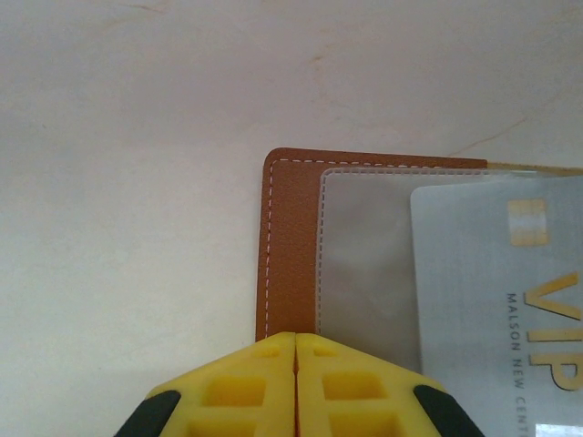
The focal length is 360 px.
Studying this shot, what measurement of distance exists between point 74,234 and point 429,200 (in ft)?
0.318

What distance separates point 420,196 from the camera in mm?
94

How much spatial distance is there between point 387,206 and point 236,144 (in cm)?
4.4

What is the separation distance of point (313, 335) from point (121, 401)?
0.056 m

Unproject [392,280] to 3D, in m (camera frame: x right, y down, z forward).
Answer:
(0.026, 0.016, 0.092)

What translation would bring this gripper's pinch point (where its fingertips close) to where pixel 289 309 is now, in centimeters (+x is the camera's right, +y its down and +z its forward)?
(-0.2, -1.1, 0.1)

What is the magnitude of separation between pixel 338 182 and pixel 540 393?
7.3 cm

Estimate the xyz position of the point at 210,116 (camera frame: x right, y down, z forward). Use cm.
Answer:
(-2.2, -2.8, 9.9)

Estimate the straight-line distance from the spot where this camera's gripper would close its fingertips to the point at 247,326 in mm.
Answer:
15

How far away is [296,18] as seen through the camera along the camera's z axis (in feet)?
0.328

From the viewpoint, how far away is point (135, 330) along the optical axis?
97mm

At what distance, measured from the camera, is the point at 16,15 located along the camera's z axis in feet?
0.333

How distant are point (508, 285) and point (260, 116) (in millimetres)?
79

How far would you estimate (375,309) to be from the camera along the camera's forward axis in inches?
3.63

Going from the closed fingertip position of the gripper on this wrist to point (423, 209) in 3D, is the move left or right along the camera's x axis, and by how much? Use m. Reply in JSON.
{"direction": "right", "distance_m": 0.033}

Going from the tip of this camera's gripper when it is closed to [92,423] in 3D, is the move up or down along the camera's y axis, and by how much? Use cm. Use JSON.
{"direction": "down", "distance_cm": 2.1}

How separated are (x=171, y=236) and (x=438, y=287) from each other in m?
0.072

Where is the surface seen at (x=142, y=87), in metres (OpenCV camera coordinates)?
(-0.042, -0.037, 0.100)

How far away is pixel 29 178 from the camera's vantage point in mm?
99

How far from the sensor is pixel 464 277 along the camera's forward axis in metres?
0.091

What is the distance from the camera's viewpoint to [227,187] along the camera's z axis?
98 millimetres

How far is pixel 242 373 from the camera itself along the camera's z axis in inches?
2.76
